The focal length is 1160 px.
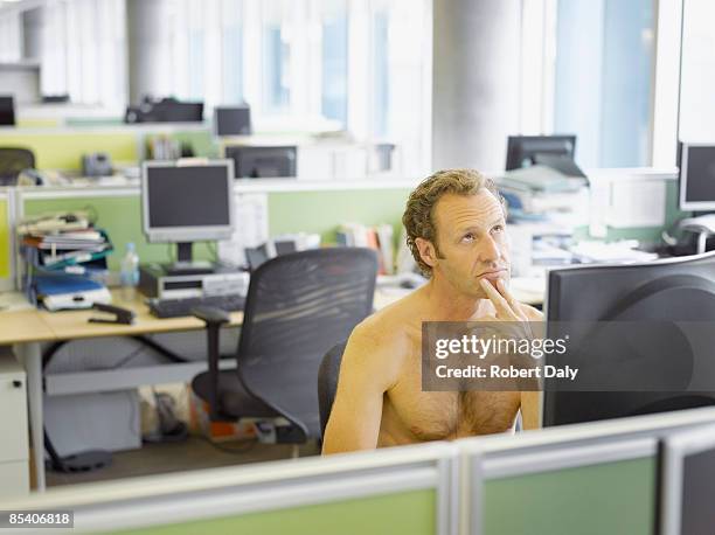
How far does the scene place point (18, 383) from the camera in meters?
3.54

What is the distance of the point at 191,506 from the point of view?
1.09m

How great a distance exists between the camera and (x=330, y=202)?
473cm

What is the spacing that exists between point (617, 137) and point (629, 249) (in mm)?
2808

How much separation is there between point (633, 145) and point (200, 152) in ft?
10.5

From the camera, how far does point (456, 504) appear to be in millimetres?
1195

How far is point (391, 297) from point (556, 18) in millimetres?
4149

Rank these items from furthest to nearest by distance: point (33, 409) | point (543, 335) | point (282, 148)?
point (282, 148)
point (33, 409)
point (543, 335)

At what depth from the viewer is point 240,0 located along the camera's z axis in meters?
14.2

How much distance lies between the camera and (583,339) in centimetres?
150

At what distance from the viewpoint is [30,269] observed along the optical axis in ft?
14.2

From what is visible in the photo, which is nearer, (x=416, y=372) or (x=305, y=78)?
(x=416, y=372)

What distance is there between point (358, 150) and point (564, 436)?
5.83 metres

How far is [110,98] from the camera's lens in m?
21.0

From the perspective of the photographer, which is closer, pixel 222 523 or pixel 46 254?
pixel 222 523

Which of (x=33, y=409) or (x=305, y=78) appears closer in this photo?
(x=33, y=409)

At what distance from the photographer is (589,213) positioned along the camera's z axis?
16.2 feet

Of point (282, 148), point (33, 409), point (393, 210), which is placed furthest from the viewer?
point (282, 148)

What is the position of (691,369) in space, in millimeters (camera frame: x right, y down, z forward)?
(446, 137, 1553)

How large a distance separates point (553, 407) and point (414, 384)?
0.58 m

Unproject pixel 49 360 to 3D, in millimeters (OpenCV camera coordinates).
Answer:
(-1201, 362, 4527)

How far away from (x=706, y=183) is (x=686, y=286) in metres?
3.55

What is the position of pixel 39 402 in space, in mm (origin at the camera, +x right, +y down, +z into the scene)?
(-1073, 455, 3912)
